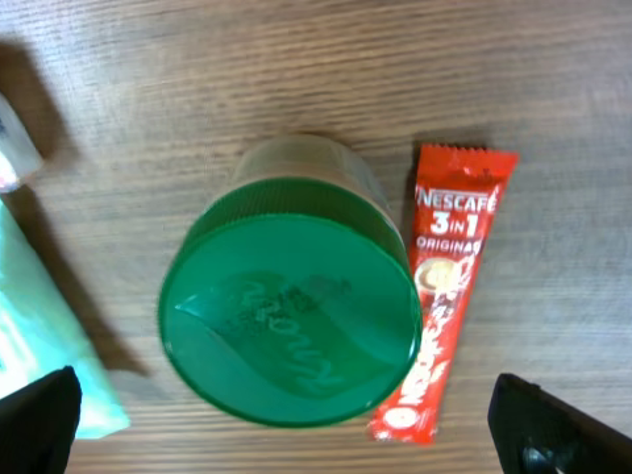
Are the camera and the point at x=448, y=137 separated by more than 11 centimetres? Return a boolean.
True
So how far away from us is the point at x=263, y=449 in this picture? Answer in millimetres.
246
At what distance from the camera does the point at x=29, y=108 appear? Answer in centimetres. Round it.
16
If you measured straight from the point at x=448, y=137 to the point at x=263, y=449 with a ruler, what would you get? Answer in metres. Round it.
0.20
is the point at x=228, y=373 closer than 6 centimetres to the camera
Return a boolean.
False
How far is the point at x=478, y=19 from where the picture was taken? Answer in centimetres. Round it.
15
